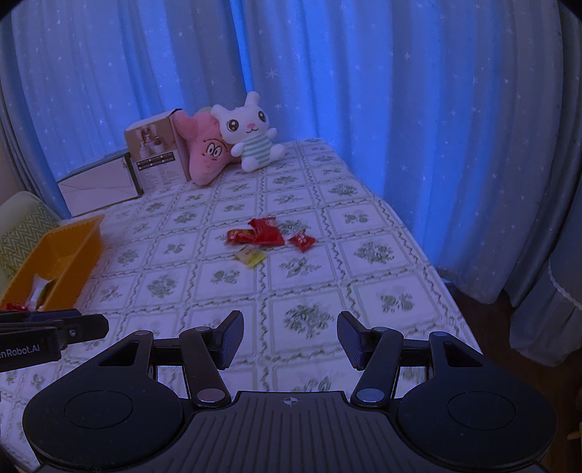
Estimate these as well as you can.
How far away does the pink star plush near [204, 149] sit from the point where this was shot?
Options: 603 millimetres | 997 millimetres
603 millimetres
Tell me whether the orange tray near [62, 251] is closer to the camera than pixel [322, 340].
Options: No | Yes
No
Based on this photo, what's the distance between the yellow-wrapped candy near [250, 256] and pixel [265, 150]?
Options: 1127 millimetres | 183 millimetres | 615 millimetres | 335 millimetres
335 millimetres
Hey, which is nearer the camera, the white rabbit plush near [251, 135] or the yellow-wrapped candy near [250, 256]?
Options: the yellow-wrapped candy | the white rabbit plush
the yellow-wrapped candy
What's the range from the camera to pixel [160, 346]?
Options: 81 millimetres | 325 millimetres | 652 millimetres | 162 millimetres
81 millimetres
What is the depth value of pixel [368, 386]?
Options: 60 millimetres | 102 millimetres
60 millimetres
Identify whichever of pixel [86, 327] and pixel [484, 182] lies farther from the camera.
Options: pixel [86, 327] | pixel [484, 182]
pixel [484, 182]
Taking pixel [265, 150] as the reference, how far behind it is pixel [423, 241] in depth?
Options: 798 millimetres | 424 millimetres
424 millimetres
